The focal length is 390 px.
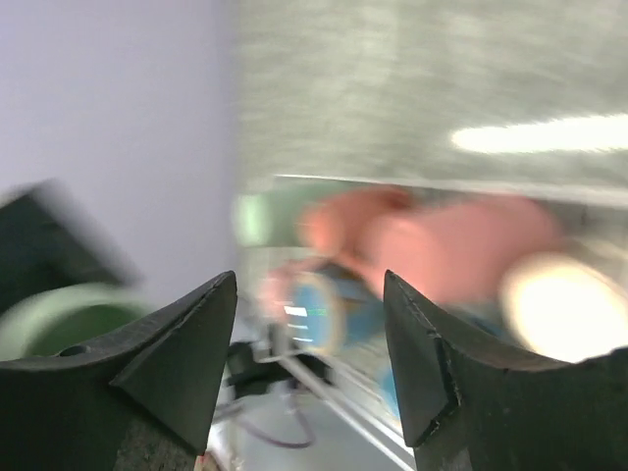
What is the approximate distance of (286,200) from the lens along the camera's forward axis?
41.7 cm

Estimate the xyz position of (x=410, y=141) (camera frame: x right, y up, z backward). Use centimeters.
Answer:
(10.8, 11.1, -46.6)

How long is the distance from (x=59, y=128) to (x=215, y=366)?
769mm

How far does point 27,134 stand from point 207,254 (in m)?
0.404

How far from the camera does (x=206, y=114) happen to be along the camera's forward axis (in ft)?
2.760

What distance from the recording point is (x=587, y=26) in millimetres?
305

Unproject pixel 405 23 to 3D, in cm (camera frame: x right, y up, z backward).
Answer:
(10.1, 25.1, -45.6)

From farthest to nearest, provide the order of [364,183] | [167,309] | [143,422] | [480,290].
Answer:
[364,183], [480,290], [167,309], [143,422]

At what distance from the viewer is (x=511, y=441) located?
2.12 inches

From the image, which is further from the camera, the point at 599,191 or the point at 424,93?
the point at 424,93

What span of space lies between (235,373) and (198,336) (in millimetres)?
559

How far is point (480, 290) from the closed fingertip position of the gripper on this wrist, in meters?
0.149

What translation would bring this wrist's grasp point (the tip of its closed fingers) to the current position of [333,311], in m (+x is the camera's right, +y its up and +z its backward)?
(0.016, -0.053, -0.202)

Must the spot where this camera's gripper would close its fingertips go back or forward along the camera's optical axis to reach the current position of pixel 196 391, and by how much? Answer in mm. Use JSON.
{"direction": "back", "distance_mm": 44}

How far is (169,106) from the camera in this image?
798 mm

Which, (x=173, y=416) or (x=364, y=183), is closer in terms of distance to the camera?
(x=173, y=416)

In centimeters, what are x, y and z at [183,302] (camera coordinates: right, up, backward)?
(-4.0, -2.0, -11.0)

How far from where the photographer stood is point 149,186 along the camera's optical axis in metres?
0.801

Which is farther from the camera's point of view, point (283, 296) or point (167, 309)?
point (283, 296)

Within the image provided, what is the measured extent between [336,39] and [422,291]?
0.462 meters

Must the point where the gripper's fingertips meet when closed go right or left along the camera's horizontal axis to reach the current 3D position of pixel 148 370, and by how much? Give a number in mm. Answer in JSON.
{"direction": "left", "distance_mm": 29}

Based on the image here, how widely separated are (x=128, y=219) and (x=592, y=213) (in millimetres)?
780

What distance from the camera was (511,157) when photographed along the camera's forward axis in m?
0.364

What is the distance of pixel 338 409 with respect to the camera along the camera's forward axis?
632 millimetres

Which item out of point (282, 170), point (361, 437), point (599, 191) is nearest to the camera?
point (599, 191)

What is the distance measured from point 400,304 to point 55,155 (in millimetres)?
800

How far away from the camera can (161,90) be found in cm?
78.5
